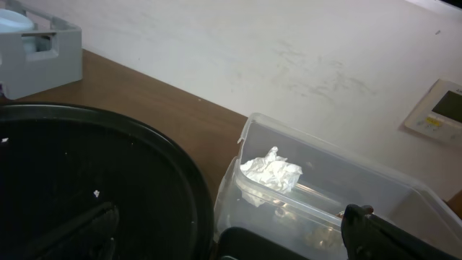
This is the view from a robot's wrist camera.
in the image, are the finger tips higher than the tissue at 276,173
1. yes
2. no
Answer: 2.
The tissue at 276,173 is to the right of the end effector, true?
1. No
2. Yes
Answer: 2.
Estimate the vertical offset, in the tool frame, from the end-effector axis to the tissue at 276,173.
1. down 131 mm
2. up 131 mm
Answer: 1.
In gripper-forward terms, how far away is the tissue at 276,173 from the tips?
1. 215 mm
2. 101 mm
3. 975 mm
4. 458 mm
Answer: 1.
